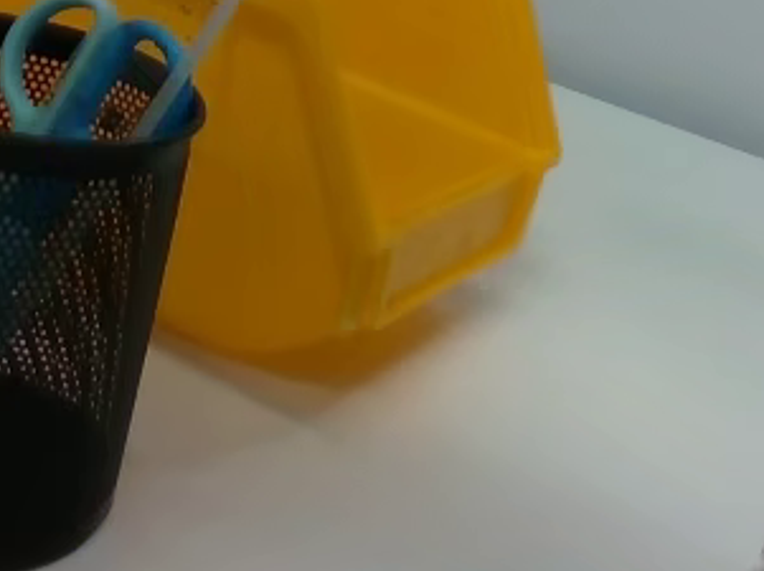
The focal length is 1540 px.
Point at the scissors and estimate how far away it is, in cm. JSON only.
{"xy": [110, 41], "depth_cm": 35.6}
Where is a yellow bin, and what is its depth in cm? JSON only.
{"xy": [397, 3], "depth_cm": 54.4}
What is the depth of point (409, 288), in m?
0.462
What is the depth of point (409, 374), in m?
0.489
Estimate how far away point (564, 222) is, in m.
0.662
